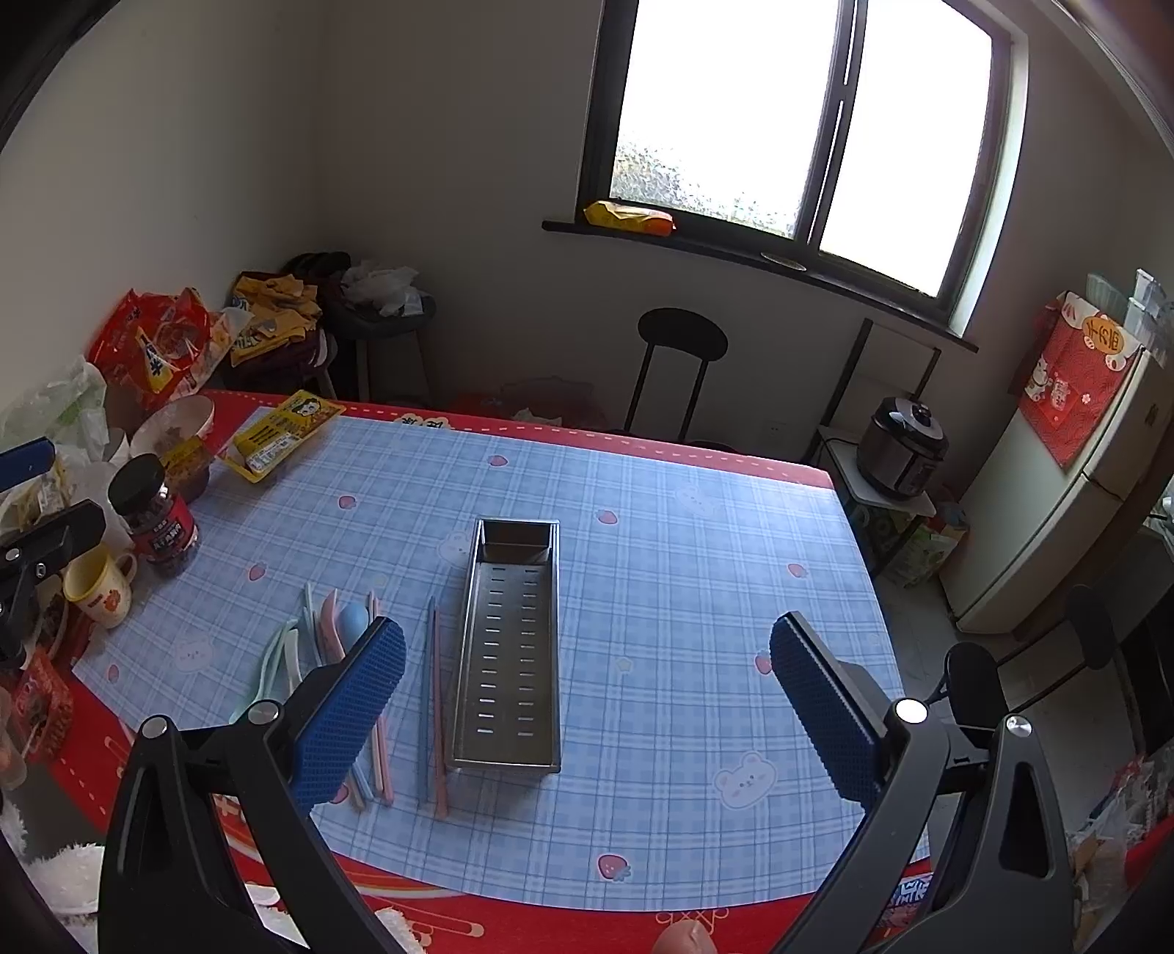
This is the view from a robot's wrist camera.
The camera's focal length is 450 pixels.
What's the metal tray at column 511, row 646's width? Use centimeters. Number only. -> 9.7
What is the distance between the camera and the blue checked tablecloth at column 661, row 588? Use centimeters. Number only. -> 51.4
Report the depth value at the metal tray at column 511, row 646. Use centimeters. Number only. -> 43.7
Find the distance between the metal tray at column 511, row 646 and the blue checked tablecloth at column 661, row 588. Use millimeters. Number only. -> 188
